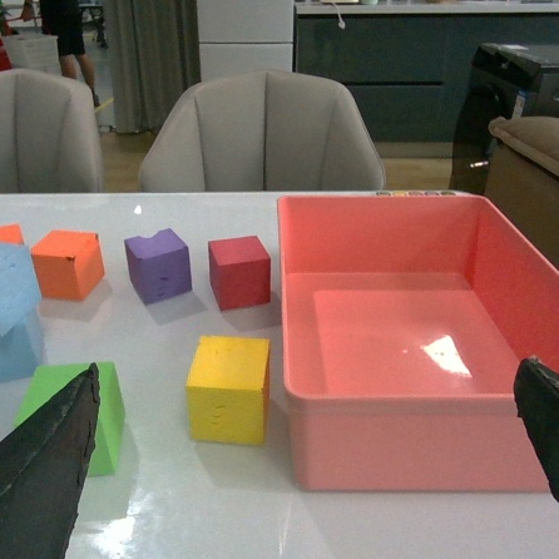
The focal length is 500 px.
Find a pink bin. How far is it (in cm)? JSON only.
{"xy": [417, 301], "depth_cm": 57.5}
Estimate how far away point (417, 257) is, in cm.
61.4
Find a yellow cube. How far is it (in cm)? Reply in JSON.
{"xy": [228, 376], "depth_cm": 38.5}
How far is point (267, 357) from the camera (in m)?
0.40
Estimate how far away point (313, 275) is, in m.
0.63
